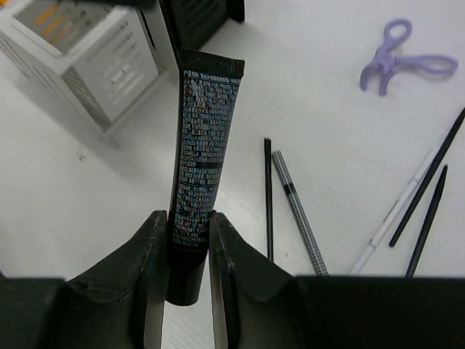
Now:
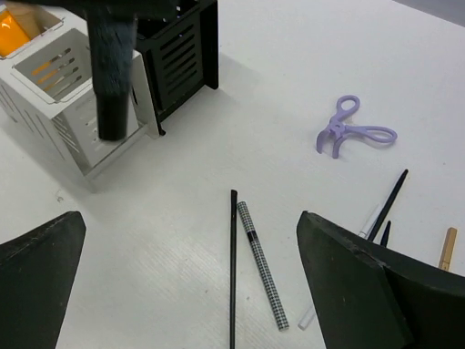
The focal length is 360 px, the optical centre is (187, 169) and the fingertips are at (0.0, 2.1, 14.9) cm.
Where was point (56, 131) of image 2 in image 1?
[68, 87]
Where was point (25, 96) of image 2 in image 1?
[30, 50]
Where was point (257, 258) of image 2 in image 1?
[295, 212]
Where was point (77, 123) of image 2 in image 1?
[91, 76]
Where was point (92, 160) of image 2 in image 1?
[111, 115]
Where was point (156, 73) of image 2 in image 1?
[173, 10]
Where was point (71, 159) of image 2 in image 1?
[88, 116]
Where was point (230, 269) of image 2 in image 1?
[266, 225]
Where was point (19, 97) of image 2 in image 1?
[24, 51]
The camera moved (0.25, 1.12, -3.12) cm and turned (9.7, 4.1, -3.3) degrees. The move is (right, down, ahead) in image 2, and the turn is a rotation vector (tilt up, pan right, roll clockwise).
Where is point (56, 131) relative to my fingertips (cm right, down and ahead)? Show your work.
Same point in image 1: (68, 87)
Lens distortion: small, but there's too little parallax to triangulate reliably
Depth by eye ≈ 33.0 cm
Right of the camera = (x − centre x) × depth ÷ focal length = (56 − 187) × 33.0 ÷ 360 = -12.0 cm
Down from the camera = (y − centre y) × depth ÷ focal length = (131 − 169) × 33.0 ÷ 360 = -3.5 cm
From the fingertips = (right, down, depth) − fingertips = (-12.0, -3.5, 33.0) − (0.0, 2.1, 14.9) = (-12.0, -5.6, 18.1) cm
Between the fingers? no
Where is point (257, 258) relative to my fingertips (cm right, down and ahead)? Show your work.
Same point in image 1: (295, 212)
Lens distortion: small
With the camera's turn undone = (295, 212) rotated by (-9.7, -4.1, 3.3) degrees = (266, 280)
Disparity in y = 280 − 258 = 22 px
Pixels from centre = 280 − 169 = 111 px
Depth = (focal length × move down − pixels from centre × move ahead) ÷ disparity = (360 × 1.12 − 111 × (-3.12)) ÷ 22 = (403.2 − (-346.32)) ÷ 22 = 749.52 ÷ 22 = 34.1 cm
Right of the camera = (x − centre x) × depth ÷ focal length = (257 − 187) × 34.1 ÷ 360 = 6.6 cm
Down from the camera = (y − centre y) × depth ÷ focal length = (258 − 169) × 34.1 ÷ 360 = 8.4 cm
From the fingertips = (right, down, depth) − fingertips = (6.6, 8.4, 34.1) − (0.0, 2.1, 14.9) = (6.6, 6.3, 19.2) cm
Between the fingers? no
